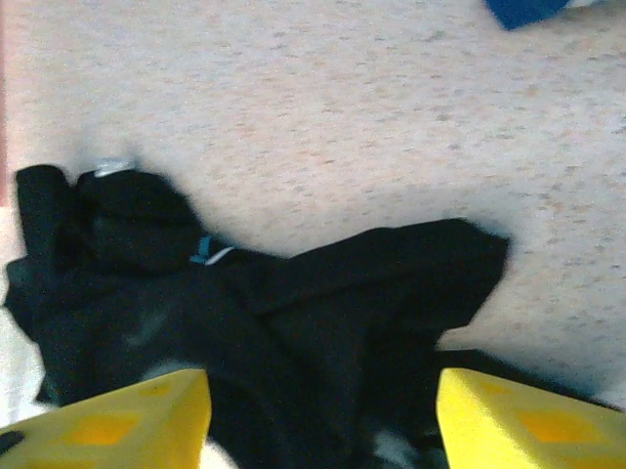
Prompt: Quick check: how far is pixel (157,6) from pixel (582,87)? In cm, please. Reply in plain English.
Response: Measured in 3D, the distance from pixel (157,6) to pixel (582,87) is 32.2 cm.

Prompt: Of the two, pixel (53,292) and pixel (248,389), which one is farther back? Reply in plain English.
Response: For pixel (53,292) versus pixel (248,389), the deeper object is pixel (53,292).

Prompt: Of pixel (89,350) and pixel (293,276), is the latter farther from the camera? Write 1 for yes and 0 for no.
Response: 0

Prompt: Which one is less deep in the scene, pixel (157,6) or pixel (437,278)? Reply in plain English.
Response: Comparing pixel (157,6) with pixel (437,278), the nearer to the camera is pixel (437,278).

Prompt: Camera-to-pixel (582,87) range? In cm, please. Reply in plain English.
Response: The estimated depth of pixel (582,87) from the camera is 18.2 cm.

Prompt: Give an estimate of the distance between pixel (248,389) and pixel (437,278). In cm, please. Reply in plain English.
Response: The 3D distance between pixel (248,389) and pixel (437,278) comes to 11.0 cm.

